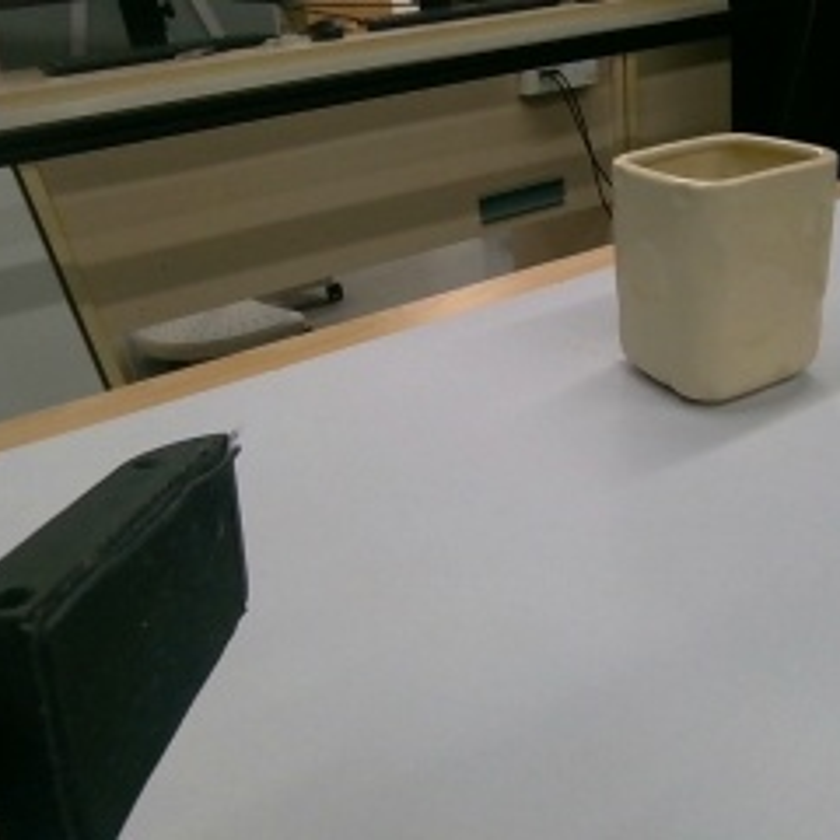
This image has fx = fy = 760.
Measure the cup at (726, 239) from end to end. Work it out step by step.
Real span ~ 13.6 cm
Endpoints: (726, 134), (726, 400)
Span in the image = 400 - 134 = 266 px
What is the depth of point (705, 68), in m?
1.67
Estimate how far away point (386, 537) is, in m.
0.31
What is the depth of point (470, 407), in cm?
39.2
